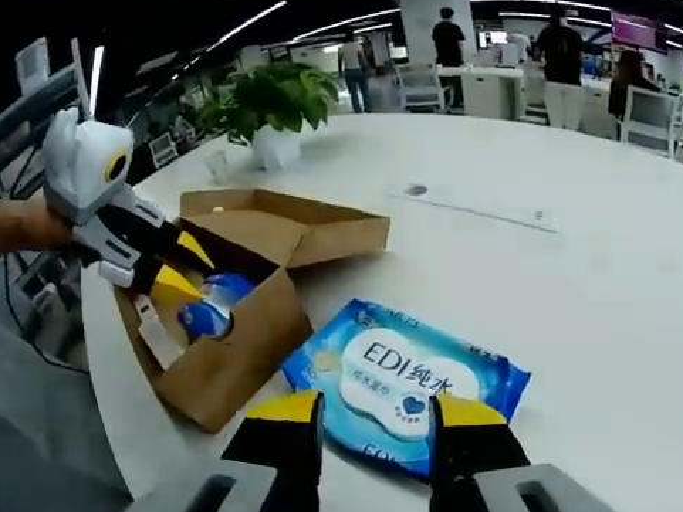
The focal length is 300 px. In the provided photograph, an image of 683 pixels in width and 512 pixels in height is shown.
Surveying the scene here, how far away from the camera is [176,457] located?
0.688ft

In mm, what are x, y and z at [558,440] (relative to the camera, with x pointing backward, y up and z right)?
(-151, -143, 159)

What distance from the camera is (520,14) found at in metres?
3.626

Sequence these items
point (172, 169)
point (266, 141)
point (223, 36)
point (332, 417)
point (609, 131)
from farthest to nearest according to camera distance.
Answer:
1. point (223, 36)
2. point (609, 131)
3. point (172, 169)
4. point (266, 141)
5. point (332, 417)

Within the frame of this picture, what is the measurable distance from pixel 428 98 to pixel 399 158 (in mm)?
2747

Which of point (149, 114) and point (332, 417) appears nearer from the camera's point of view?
point (332, 417)

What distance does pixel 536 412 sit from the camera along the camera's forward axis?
0.177 m

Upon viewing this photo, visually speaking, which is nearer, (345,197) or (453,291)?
(453,291)

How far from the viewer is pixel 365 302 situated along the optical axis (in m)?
0.265

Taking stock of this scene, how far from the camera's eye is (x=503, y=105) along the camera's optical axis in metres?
2.491

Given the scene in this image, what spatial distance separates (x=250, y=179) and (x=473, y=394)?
0.756 m

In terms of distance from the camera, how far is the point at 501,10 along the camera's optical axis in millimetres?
3753

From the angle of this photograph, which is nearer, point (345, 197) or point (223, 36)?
point (345, 197)

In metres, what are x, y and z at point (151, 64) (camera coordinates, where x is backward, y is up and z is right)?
(-4.106, 3.672, -3.855)

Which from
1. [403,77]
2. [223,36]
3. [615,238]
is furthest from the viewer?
[223,36]

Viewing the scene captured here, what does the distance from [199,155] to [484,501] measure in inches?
65.52

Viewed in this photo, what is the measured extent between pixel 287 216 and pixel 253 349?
278mm

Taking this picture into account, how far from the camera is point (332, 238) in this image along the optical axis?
0.939 feet

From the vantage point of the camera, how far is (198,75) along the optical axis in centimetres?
488.5

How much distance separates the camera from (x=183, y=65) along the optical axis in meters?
4.653

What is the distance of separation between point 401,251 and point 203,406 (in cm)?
29.0

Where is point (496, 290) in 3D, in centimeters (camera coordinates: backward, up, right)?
(-29.0, -3.7, 16.5)

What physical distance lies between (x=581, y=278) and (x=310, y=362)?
12.03 inches
